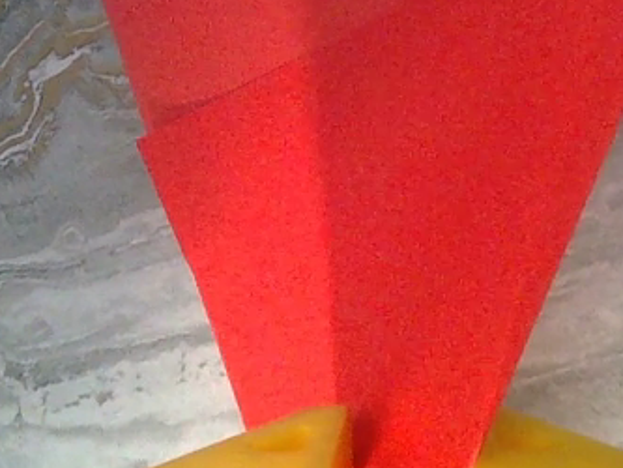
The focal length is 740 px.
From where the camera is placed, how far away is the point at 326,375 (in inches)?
4.28

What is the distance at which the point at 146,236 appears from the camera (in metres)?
0.118

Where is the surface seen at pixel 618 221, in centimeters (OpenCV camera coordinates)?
(4.2, -0.2, 9.7)

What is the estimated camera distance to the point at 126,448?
123mm

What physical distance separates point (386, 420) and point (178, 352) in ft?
0.119

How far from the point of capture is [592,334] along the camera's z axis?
0.100 meters

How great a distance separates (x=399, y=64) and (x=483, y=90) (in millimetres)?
12

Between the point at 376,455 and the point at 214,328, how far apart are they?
0.032 metres

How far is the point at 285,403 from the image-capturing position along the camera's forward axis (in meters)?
0.112

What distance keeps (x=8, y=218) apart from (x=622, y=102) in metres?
0.097

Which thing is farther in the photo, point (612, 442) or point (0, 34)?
point (0, 34)

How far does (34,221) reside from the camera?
12.4 cm

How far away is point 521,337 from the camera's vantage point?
0.099 m

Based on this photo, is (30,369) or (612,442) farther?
(30,369)

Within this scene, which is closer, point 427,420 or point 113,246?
point 427,420

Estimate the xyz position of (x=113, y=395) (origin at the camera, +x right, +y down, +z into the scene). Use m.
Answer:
(-0.031, 0.025, 0.123)

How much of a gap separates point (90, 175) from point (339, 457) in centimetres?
6.4

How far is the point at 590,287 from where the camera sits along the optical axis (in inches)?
3.89

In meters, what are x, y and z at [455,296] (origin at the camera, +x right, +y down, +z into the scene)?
(0.020, 0.009, 0.101)

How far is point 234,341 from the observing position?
0.375ft
